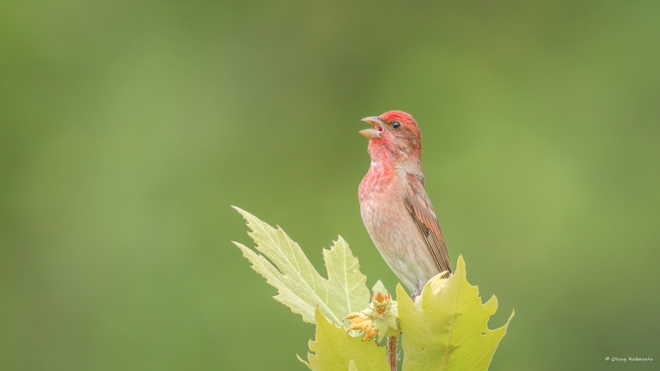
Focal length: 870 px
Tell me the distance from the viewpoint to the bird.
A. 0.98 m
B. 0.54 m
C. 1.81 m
B
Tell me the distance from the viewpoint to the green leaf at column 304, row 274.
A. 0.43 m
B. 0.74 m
A
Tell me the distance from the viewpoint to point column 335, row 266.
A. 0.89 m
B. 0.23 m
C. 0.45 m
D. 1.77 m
C
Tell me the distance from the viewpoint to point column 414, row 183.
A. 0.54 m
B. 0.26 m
A
